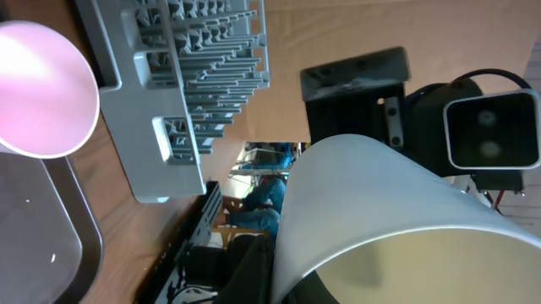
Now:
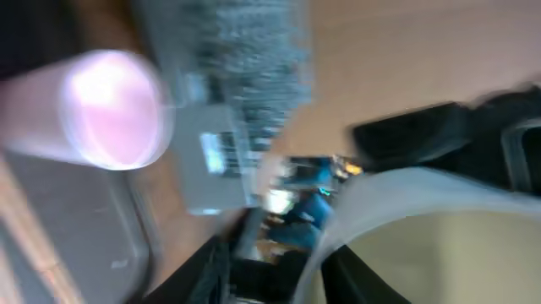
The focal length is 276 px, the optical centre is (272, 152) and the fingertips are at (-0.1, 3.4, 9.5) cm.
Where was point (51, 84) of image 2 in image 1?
out of view
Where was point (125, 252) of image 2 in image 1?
[67, 244]
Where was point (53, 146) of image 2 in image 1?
out of view
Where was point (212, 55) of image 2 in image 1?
[161, 33]
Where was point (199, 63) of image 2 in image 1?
[143, 40]
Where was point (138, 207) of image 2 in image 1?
[82, 194]
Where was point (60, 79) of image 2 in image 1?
out of view
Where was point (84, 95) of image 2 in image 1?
out of view
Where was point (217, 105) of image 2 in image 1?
[165, 89]
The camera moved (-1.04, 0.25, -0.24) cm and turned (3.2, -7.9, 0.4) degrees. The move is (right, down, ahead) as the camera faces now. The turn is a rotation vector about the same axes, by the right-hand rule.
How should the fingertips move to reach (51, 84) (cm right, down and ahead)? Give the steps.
In image 1: out of view, so can't triangulate
Estimated depth ≈ 15.2 cm
Right of the camera ≈ -12.4 cm
Down from the camera ≈ -3.9 cm
From the fingertips = (right, down, depth) - fingertips = (-12.4, -3.9, 15.2) - (-0.1, 3.4, 9.5) = (-12.3, -7.3, 5.7) cm
Is that point where the fingertips would close? no
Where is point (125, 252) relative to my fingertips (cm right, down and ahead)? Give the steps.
In image 1: (67, 244)
Lens distortion: small, but the point shifts too little to triangulate reliably
Estimated depth ≈ 28.4 cm
Right of the camera ≈ -15.3 cm
Down from the camera ≈ 10.4 cm
From the fingertips = (right, down, depth) - fingertips = (-15.3, 10.4, 28.4) - (-0.1, 3.4, 9.5) = (-15.2, 7.0, 18.9) cm
Is that point where the fingertips would close? no
